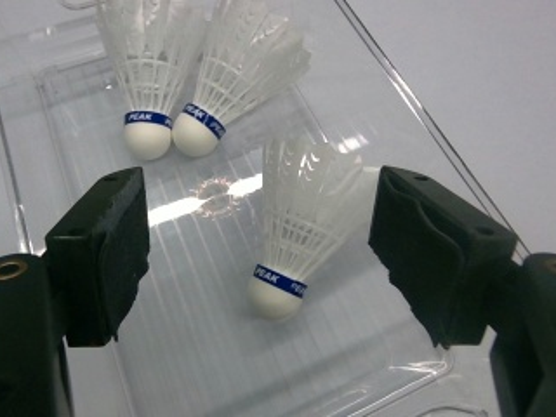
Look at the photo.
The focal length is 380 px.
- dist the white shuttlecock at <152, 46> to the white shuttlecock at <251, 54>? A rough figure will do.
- approx 50mm
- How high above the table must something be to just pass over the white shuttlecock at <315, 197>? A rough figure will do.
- It reaches 58mm.
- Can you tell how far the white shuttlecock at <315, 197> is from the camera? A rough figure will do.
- 159mm or so.
